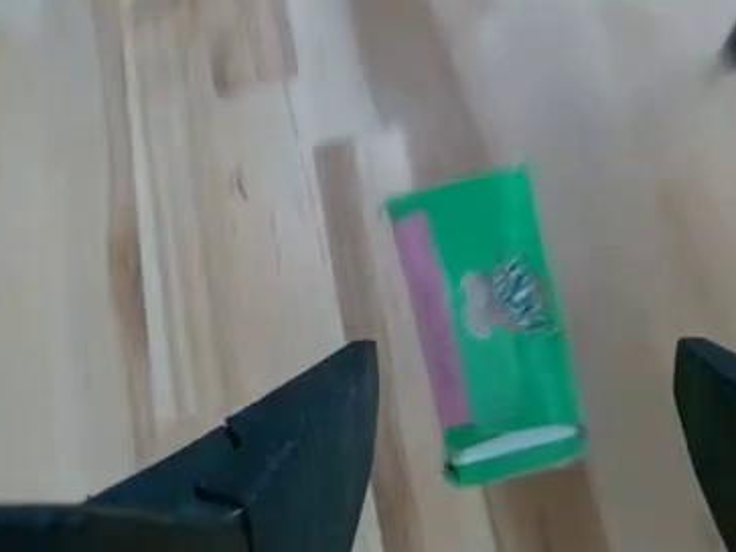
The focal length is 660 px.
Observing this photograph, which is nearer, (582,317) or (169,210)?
(582,317)

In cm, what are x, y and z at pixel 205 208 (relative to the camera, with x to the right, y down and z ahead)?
(-7.5, -3.3, 32.7)

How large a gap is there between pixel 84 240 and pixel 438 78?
18.7 centimetres

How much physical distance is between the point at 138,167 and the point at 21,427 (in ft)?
0.421

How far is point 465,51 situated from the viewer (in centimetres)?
31.8

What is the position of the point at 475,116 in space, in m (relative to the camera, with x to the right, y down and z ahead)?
(0.052, -0.076, 0.308)

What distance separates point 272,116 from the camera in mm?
332

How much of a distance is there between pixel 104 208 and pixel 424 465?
7.77 inches

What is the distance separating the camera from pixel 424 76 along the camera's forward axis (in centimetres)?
32.0

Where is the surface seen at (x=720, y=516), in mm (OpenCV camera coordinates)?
(49, 33, 85)

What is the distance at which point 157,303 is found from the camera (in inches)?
12.62

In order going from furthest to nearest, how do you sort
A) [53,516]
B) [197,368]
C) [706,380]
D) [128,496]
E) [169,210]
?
1. [169,210]
2. [197,368]
3. [706,380]
4. [128,496]
5. [53,516]

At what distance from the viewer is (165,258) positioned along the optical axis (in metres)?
0.325

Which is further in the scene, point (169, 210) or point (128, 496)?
point (169, 210)

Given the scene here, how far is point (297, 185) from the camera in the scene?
0.320 meters

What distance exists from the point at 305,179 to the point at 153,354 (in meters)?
0.104

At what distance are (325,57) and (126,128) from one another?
0.105 metres

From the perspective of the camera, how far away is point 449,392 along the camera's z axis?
0.515ft

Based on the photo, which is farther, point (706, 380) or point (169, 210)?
point (169, 210)

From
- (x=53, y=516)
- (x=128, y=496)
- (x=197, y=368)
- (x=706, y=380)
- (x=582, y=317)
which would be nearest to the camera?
(x=53, y=516)

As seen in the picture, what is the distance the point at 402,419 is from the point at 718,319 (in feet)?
0.461

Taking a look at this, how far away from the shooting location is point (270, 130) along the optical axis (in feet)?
1.084

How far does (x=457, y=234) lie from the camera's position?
164 millimetres
